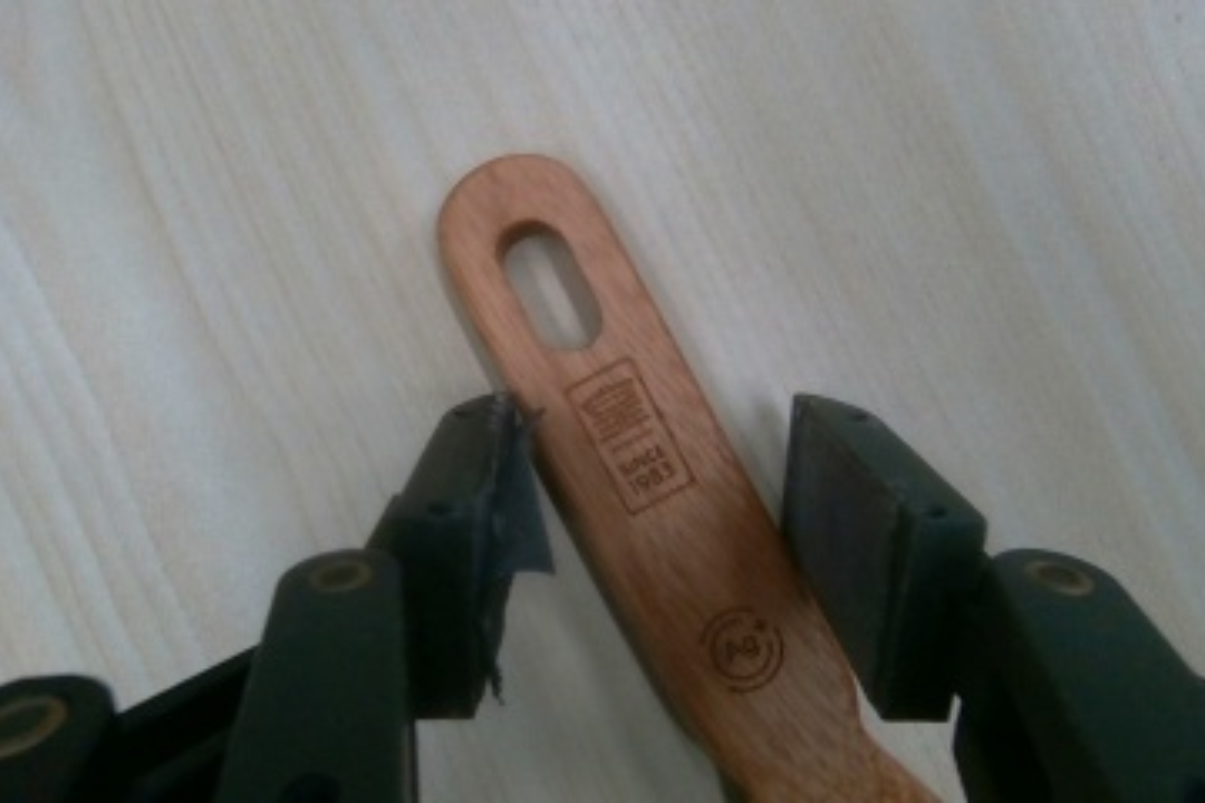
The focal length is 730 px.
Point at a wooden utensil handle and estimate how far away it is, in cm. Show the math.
Pixel: (637, 486)
Edges: (583, 549), (738, 463)
Size in the image = √((738 - 583)² + (549 - 463)²) = 177 px
Real size ≈ 2.7 cm
Depth = focal length × real size / size in the image = 730 × 2.7 / 177 = 11.1 cm
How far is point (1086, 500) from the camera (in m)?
0.12
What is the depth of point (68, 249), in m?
0.11
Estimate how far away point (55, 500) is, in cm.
11.1
